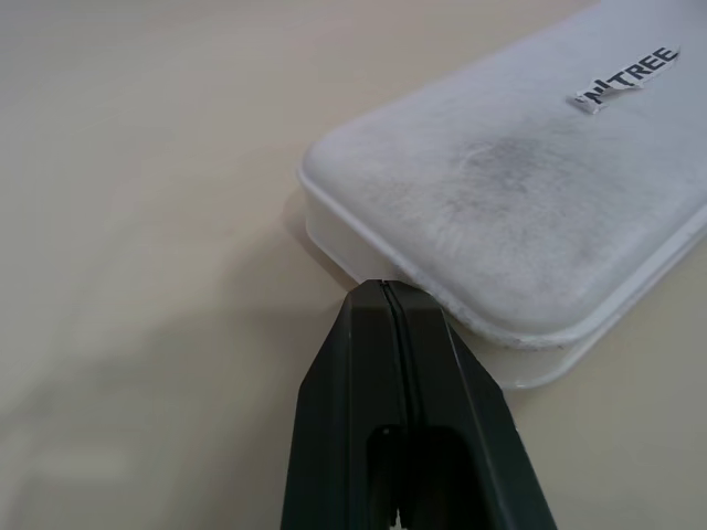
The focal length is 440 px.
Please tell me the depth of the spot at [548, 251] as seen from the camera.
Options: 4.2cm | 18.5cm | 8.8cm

8.8cm

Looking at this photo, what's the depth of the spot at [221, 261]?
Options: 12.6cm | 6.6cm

12.6cm

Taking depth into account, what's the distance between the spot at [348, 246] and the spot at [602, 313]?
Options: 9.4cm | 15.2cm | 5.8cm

5.8cm

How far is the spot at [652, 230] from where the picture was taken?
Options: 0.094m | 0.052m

0.094m

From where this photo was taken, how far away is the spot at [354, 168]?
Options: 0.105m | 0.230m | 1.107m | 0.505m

0.105m

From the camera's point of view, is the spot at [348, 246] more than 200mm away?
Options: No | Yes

No

